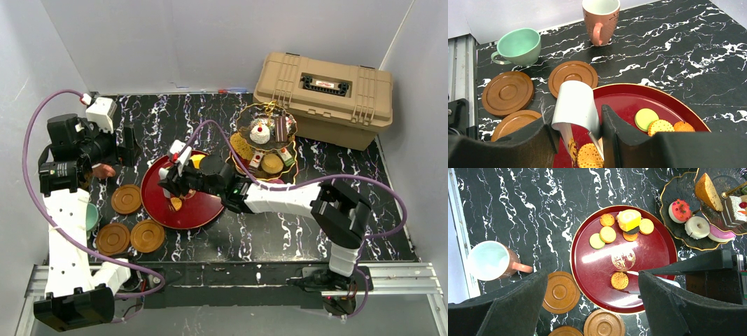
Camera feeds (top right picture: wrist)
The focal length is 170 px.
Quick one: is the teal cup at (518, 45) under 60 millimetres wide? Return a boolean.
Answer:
false
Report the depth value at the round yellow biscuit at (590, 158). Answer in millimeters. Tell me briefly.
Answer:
Depth: 285 millimetres.
